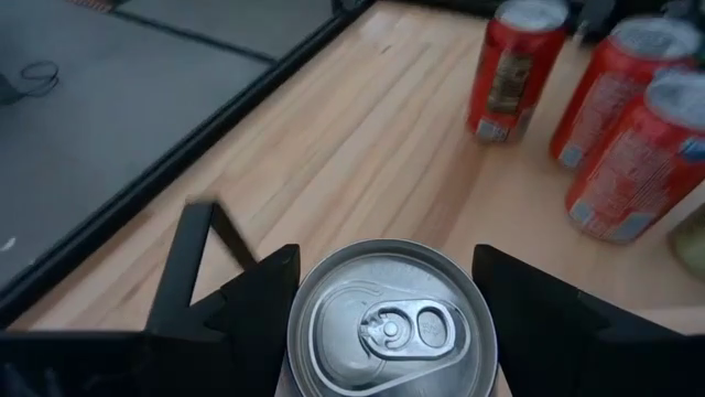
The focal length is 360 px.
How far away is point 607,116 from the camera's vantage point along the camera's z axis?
28.3cm

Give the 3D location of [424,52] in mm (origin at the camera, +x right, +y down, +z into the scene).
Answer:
(97, -207, 493)

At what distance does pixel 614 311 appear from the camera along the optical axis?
0.218 feet

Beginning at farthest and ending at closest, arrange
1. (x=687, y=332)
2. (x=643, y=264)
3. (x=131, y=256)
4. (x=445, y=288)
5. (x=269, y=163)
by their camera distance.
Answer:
(x=269, y=163), (x=131, y=256), (x=643, y=264), (x=687, y=332), (x=445, y=288)

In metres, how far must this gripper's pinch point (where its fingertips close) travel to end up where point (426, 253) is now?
0.014

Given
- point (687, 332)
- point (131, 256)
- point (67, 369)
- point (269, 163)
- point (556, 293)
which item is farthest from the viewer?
point (269, 163)

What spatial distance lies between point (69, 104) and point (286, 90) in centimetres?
217.1

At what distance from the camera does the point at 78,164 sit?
166.3cm

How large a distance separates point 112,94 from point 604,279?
2.418 m

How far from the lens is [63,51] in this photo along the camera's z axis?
91.86 inches

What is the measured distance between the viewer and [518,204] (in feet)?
1.074

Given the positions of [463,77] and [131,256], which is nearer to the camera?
[131,256]

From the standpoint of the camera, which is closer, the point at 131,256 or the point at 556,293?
the point at 556,293

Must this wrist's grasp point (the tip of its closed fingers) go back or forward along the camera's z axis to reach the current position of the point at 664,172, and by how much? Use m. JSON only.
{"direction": "forward", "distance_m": 0.116}

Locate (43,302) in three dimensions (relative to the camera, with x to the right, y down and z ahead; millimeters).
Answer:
(-268, 87, 304)

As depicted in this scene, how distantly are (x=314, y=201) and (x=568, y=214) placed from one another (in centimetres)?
23.0

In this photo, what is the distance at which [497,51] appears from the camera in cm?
30.1

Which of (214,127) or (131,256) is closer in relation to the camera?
(131,256)

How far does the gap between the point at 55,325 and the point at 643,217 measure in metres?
0.471

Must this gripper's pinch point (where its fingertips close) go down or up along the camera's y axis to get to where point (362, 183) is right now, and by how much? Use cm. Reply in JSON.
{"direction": "up", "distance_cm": 3.7}

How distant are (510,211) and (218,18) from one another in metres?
2.735

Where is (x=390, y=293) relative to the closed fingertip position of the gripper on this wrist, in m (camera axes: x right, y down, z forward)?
(-0.001, 0.006, -0.013)

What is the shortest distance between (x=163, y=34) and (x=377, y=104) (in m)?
2.572

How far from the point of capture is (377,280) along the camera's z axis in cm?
9.8

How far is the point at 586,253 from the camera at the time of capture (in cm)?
29.3

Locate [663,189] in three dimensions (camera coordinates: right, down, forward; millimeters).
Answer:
(207, -8, 237)

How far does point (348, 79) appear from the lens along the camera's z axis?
1.531 ft
